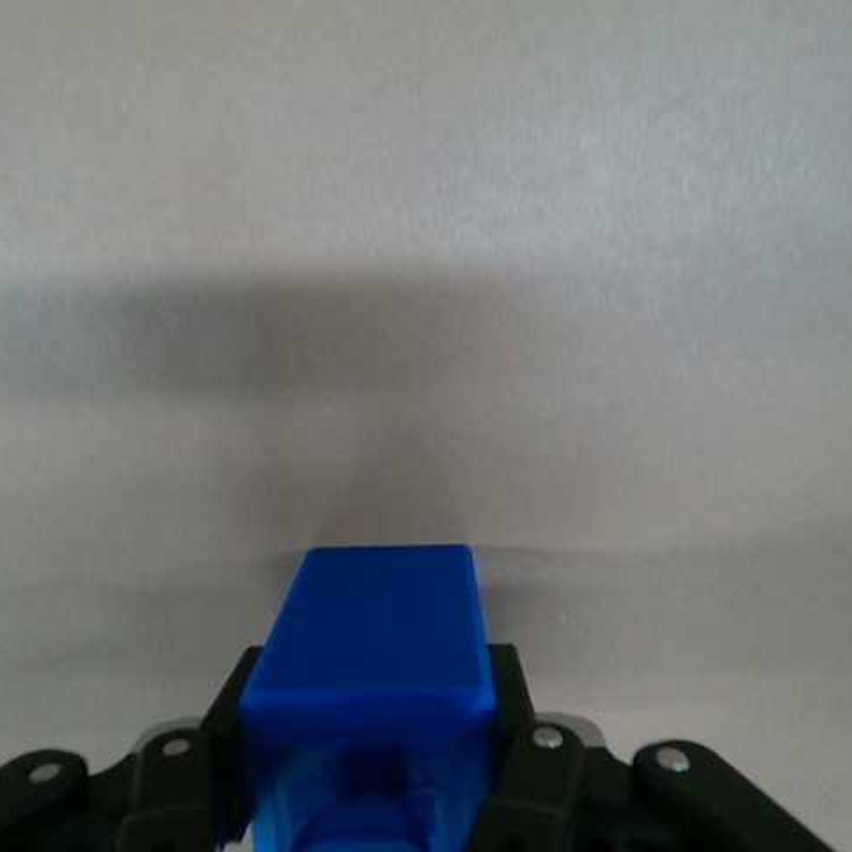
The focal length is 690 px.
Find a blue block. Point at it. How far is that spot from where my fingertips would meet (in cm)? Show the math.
Where the fingertips would meet: at (385, 662), depth ≈ 15.5 cm
Blue block: at (368, 705), depth ≈ 11.6 cm
Forward = object depth − fingertip depth = 11.6 − 15.5 = -3.9 cm
Right of the fingertips ≈ -0.1 cm
Down from the fingertips ≈ -0.6 cm
Distance = √(forward² + right² + down²) = √((-3.9)² + (-0.1)² + (-0.6)²) = 3.9 cm
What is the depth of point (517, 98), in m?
0.157
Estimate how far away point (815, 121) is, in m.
0.157
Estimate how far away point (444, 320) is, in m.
0.170
